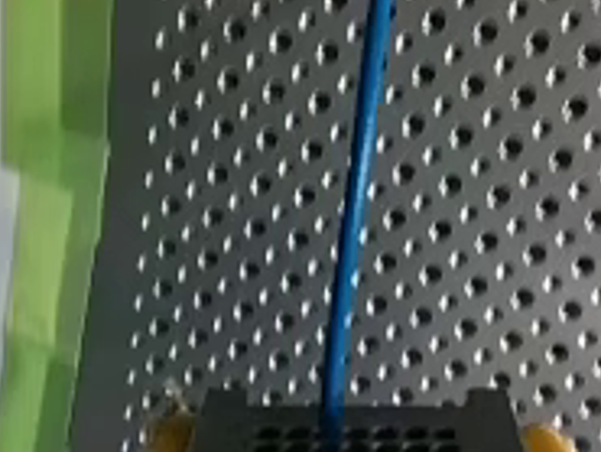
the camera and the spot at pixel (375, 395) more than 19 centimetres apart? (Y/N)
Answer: Y
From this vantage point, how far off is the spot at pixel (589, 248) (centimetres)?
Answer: 39.2 centimetres
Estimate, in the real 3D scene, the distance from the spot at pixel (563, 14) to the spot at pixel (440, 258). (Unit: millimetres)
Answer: 108 millimetres
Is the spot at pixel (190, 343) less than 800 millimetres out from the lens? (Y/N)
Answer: Y
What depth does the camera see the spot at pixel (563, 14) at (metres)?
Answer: 0.369 metres
